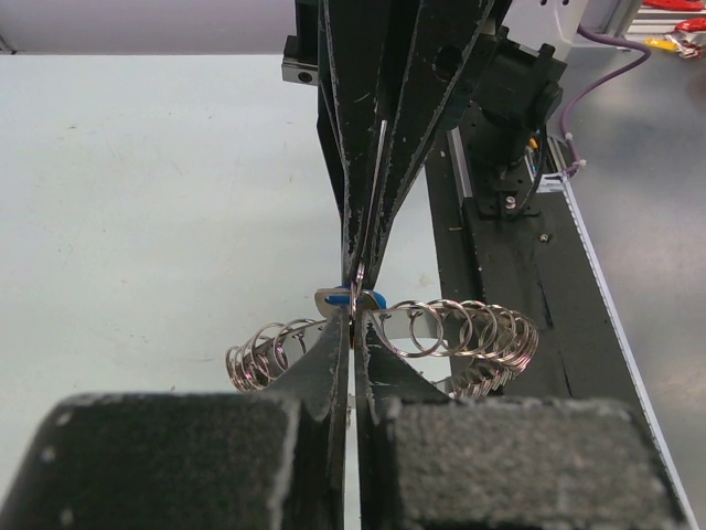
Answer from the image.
What's the z-distance of point (651, 124) from the camera (cm)? Number only.
Answer:
57.4
What's the depth of point (607, 356) in this frame (cm)? Number only.
Answer:
39.0
How far from point (71, 379) is point (498, 82) (cm)? Number only.
Answer:
49.2
is the camera less than 30 centimetres away from point (612, 89)
(yes/no)
Answer:
no
Between point (536, 383) and point (150, 244), how much farther out is the latter (cm)? Number only.
Answer:
9.1
Is point (71, 379) more than 20 centimetres from where the picture was taken? (yes/no)
Answer:
yes
How far would I have to move to get from point (612, 89) to point (607, 356) in a straight line (cm)? Number only.
Answer:
43.2
